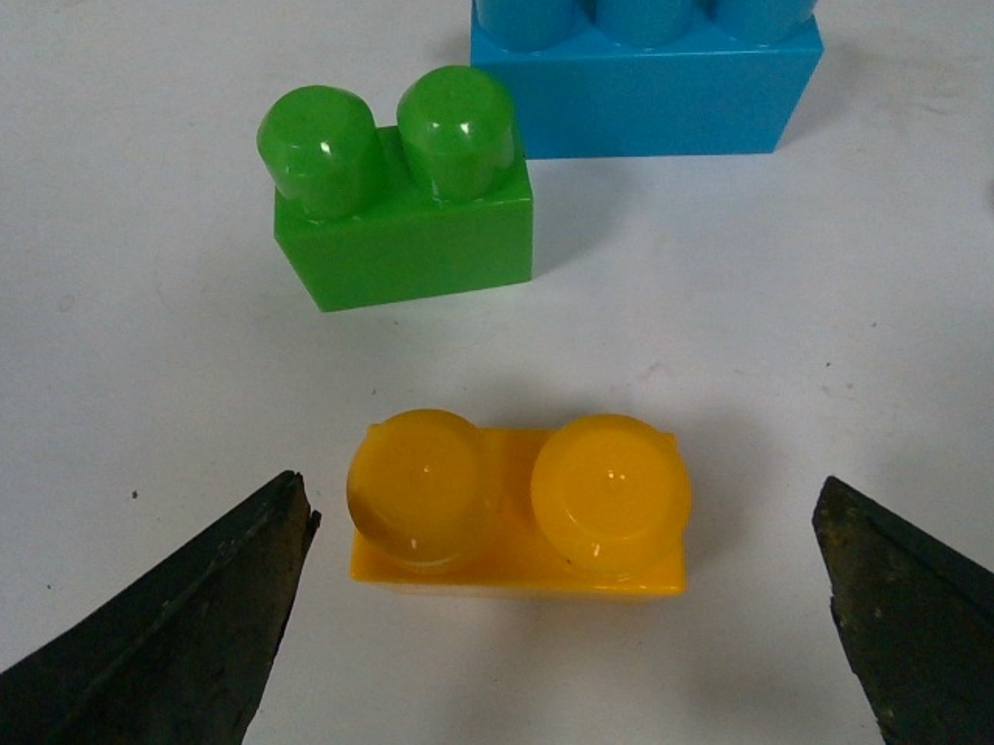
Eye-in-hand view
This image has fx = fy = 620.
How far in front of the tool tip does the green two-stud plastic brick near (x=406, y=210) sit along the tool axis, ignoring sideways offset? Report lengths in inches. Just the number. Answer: 2.6
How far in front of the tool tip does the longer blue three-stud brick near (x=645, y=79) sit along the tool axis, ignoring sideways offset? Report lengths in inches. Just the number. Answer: 4.4
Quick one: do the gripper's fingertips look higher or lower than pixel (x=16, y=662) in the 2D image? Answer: higher
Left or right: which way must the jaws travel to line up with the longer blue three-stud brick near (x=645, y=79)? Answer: right
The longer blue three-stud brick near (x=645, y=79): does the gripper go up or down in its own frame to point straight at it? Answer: up
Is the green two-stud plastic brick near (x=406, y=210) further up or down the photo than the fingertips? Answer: up
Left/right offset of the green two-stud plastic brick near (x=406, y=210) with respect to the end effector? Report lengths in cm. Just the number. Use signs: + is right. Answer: -3.1
